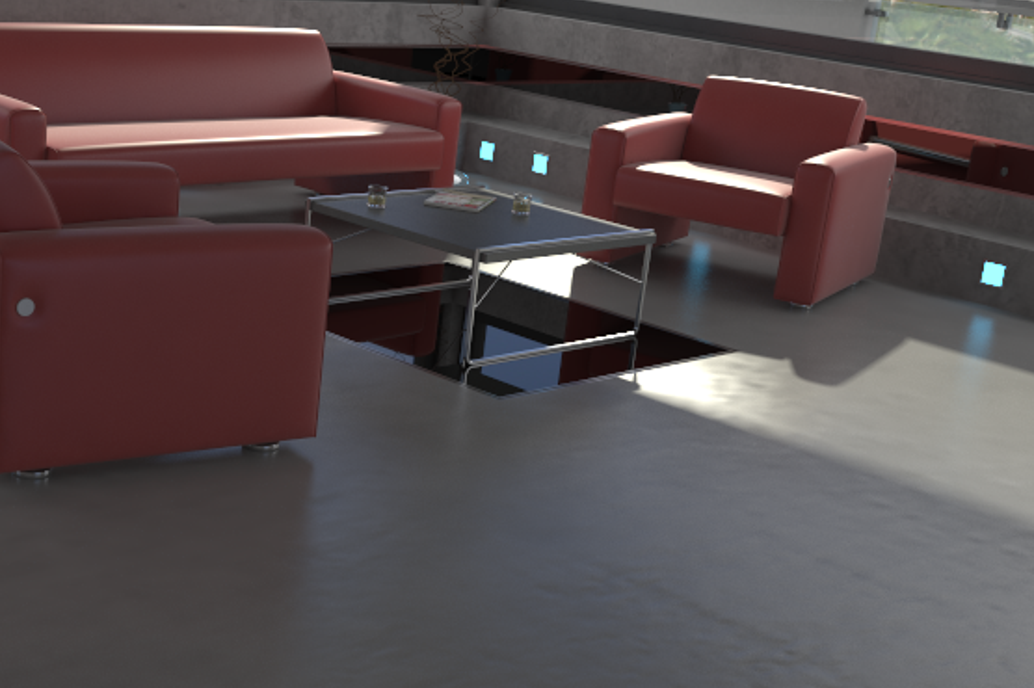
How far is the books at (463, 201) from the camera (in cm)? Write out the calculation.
Edges: (425, 196), (492, 202)
Actual size ≈ 27.7 cm
Size in pixels = sqrt((492 - 425)^2 + (202 - 196)^2) = 67 px
Focal length ≈ 1650 px
Distance = focal length * actual size / size in pixels = 1650 * 27.7 / 67 = 682.2 cm
